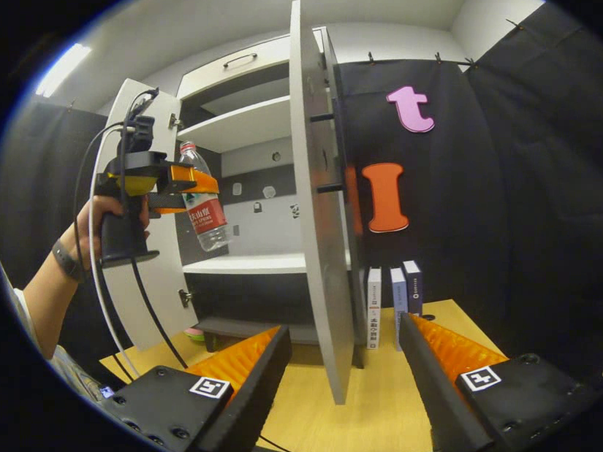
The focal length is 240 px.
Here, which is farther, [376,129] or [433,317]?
[376,129]

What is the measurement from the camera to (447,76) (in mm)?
742

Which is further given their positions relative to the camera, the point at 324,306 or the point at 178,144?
the point at 178,144

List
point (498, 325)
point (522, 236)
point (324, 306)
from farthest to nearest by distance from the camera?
1. point (498, 325)
2. point (522, 236)
3. point (324, 306)

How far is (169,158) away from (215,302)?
0.587m

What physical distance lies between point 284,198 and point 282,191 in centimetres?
3.3

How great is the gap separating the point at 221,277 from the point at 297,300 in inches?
12.11

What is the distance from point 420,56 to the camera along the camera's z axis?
34.01 inches

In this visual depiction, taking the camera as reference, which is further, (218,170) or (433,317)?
(218,170)

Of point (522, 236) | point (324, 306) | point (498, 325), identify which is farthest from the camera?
point (498, 325)

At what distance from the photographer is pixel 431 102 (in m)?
0.792

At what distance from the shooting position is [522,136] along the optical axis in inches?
21.58

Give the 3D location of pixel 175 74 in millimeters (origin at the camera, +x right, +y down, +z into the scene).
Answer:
(-936, -1156, 1116)

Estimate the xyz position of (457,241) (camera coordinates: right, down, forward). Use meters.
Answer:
(0.628, 0.073, 0.800)

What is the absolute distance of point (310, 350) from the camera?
0.651 m

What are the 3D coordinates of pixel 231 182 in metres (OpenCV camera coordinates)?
(-0.294, -0.202, 0.926)

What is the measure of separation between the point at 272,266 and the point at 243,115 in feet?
1.569

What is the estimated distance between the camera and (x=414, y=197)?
0.841 meters

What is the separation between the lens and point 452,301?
81.5 centimetres

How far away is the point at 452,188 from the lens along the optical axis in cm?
79.1

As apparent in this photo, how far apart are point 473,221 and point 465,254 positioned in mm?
161

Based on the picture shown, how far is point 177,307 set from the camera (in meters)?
0.607

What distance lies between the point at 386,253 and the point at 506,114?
898 mm
